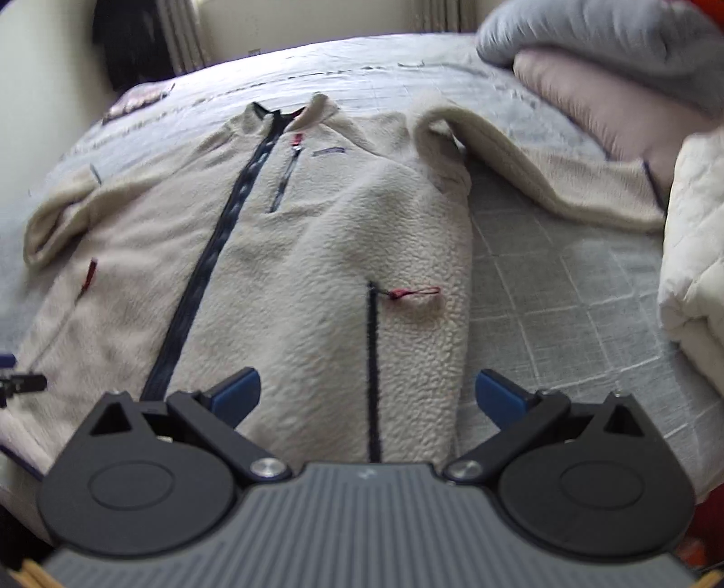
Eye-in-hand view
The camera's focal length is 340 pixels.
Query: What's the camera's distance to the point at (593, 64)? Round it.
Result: 41 centimeters
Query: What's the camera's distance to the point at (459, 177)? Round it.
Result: 34 centimeters
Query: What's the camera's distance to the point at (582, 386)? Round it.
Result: 22 centimeters
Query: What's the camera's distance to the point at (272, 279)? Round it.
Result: 29 centimeters
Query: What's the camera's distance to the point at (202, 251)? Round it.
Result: 34 centimeters
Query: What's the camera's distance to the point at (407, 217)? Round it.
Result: 33 centimeters
